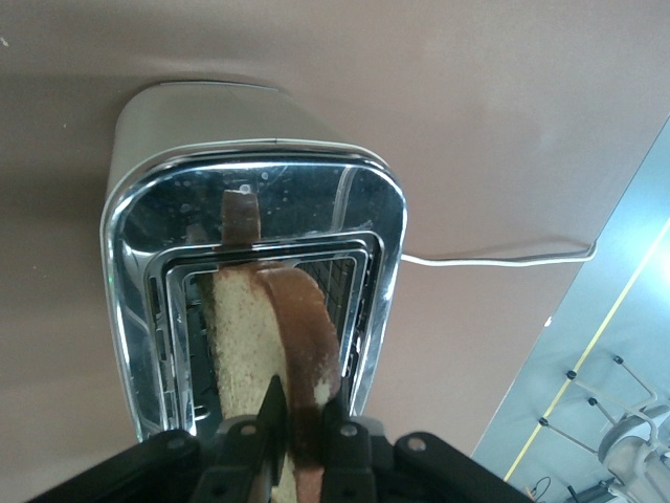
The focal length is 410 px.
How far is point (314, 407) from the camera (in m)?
0.133
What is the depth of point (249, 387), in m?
0.184
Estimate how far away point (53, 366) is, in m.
0.381
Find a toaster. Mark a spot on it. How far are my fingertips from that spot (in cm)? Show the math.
Where the fingertips would meet: at (310, 400), depth ≈ 16.4 cm
Toaster: at (194, 141), depth ≈ 17.1 cm
Ahead = object depth - fingertip depth = 17.1 - 16.4 = 0.7 cm
Right of the fingertips ≈ -5.0 cm
Down from the fingertips ≈ -10.7 cm
Total distance = √(ahead² + right² + down²) = √(0.7² + (-5.0)² + (-10.7)²) = 11.8 cm
